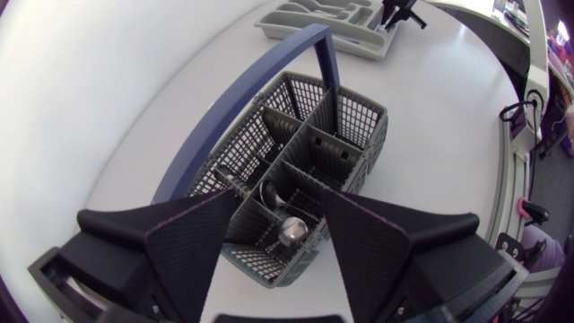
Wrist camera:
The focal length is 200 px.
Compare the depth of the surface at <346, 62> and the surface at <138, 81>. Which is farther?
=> surface at <138, 81>
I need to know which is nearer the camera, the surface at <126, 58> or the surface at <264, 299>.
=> surface at <264, 299>
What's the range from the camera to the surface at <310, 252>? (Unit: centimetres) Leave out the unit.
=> 17.4
